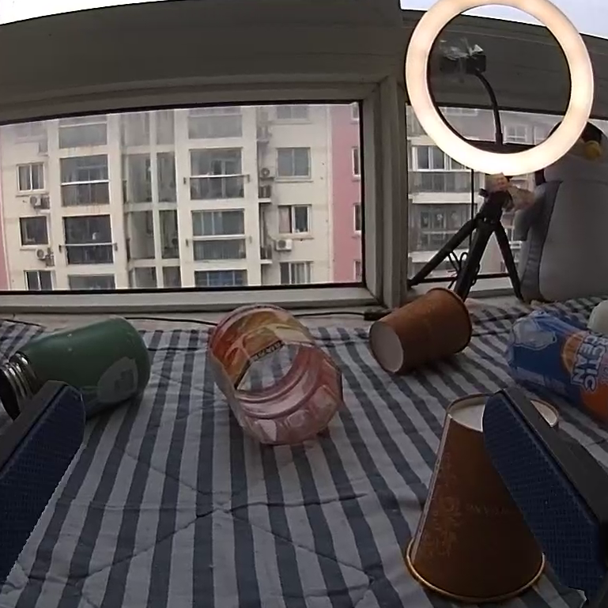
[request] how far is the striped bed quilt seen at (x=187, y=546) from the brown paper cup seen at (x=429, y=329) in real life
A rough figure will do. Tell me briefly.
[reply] Straight line: 12 inches.
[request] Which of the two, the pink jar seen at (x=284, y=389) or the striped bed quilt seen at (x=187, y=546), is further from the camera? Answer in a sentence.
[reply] That's the pink jar.
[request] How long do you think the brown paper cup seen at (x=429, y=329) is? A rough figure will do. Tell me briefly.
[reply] 4 inches.
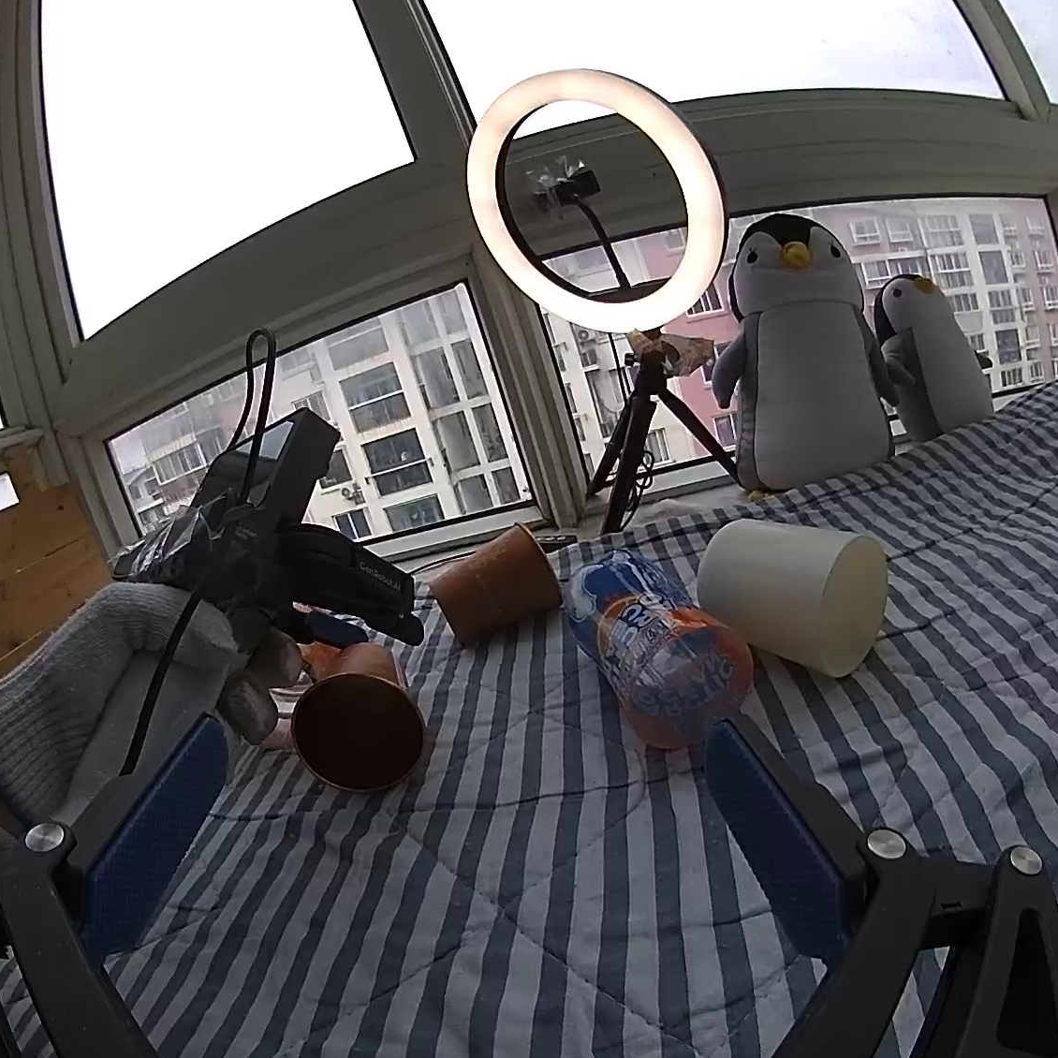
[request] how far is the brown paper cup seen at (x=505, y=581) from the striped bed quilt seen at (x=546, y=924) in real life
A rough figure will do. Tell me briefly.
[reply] Straight line: 11 inches.
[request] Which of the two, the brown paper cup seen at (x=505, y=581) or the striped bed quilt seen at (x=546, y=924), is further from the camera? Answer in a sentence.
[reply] That's the brown paper cup.
